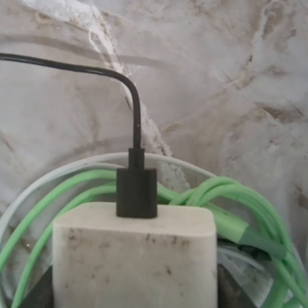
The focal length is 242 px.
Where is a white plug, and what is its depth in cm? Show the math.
Position in the image: (132, 261)
Edge pixels: (53, 279), (216, 279)
Size in pixels = 216 - 53 = 163 px
Actual size ≈ 5.0 cm
Depth = focal length * actual size / size in pixels = 242 * 5.0 / 163 = 7.4 cm
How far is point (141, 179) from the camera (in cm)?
8.4
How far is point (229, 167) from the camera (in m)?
0.124
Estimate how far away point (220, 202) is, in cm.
12.0
